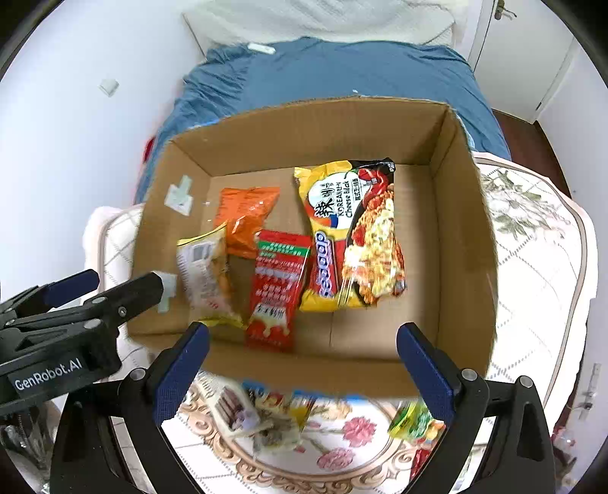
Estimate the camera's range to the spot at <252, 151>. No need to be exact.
About 10 inches

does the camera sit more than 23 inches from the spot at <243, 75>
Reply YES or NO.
YES

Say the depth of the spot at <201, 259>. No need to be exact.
About 9 inches

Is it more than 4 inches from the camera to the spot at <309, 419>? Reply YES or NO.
YES

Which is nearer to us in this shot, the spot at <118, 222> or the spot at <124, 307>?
The spot at <124, 307>

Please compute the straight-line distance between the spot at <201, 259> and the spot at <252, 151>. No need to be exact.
About 6 inches

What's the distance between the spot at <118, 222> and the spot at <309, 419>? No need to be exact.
About 17 inches

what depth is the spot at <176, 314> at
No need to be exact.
About 10 inches

